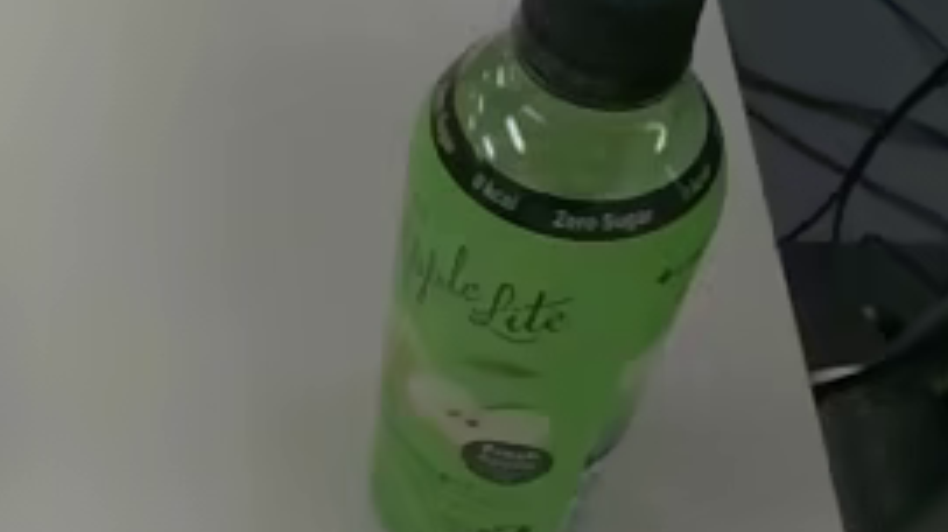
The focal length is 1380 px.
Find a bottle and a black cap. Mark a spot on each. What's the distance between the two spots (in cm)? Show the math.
Bottle: pixel (554, 204), depth ≈ 25.0 cm
Black cap: pixel (606, 5), depth ≈ 22.4 cm
Gap across the image ≈ 3.2 cm
Depth gap = 25.0 - 22.4 = 2.6 cm
Total distance = √(gap across the image² + depth gap²) = √(3.2² + 2.6²) = 4.1 cm
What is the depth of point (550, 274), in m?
0.257
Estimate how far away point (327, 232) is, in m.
0.451
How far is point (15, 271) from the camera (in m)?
0.435
